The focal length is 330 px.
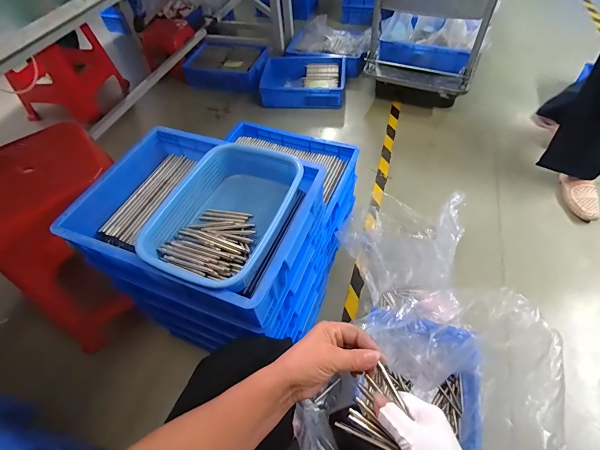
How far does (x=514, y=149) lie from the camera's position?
4.318 feet

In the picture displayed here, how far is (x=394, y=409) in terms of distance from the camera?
0.352 metres

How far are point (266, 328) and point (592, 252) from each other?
1081 mm

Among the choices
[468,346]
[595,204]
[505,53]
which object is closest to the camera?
[468,346]

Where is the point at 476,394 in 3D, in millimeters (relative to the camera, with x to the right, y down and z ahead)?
(376, 361, 693)

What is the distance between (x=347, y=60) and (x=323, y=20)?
0.330 meters

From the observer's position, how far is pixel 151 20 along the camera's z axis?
6.215 feet

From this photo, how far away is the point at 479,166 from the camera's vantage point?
129.2cm

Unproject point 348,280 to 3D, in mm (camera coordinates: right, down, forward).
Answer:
(149, 171, 1008)

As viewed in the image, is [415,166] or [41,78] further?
[41,78]

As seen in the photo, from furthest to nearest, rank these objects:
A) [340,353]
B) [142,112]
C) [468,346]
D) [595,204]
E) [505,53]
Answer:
[505,53]
[142,112]
[595,204]
[468,346]
[340,353]

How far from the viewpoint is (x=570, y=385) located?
811 mm

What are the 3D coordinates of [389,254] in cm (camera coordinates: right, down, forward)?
(26.7, 8.9, 97.6)

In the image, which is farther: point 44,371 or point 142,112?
point 142,112

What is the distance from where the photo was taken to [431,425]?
0.338 meters

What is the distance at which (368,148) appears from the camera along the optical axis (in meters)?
1.368

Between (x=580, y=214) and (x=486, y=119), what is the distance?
0.572 meters

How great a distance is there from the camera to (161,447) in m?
0.350

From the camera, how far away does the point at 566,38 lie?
1.866 metres

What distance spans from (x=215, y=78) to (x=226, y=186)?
123.7 cm

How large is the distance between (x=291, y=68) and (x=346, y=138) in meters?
0.573

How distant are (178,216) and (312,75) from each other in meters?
1.299
